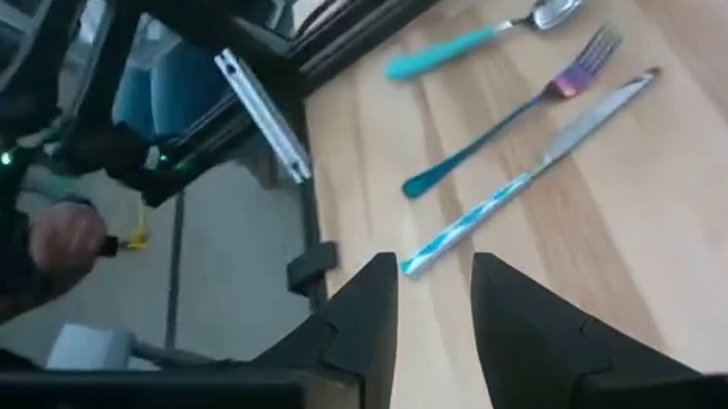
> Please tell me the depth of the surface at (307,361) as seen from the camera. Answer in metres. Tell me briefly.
About 0.062 m from the camera.
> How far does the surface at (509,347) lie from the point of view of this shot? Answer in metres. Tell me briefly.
About 0.081 m.
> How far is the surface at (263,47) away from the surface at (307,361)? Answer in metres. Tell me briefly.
Close to 0.487 m.
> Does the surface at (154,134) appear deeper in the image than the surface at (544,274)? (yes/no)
yes
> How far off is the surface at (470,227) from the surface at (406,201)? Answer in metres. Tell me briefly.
About 0.069 m apart.
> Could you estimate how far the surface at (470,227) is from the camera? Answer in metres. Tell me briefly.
Roughly 0.364 m from the viewpoint.
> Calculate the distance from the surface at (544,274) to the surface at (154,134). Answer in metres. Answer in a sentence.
The distance is about 0.537 m.
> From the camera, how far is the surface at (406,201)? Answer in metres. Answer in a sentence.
That's 0.415 m.
